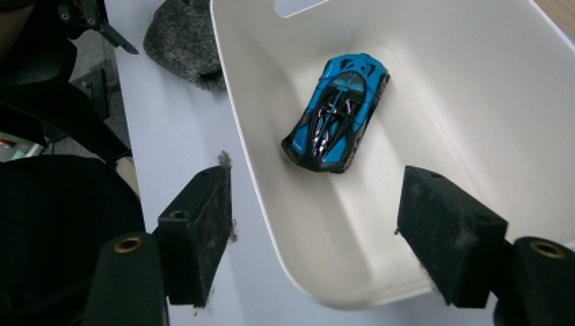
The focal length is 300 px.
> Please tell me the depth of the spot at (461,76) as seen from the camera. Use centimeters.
Depth: 26.7 centimeters.
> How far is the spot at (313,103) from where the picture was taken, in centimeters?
Depth: 31.1 centimeters.
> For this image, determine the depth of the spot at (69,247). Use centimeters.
Maybe 38.4 centimeters.
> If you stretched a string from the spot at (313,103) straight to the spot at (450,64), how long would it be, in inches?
About 5.3 inches, straight-line.
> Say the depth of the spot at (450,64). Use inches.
It's about 10.8 inches away.
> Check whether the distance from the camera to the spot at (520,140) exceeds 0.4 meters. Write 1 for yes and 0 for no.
0
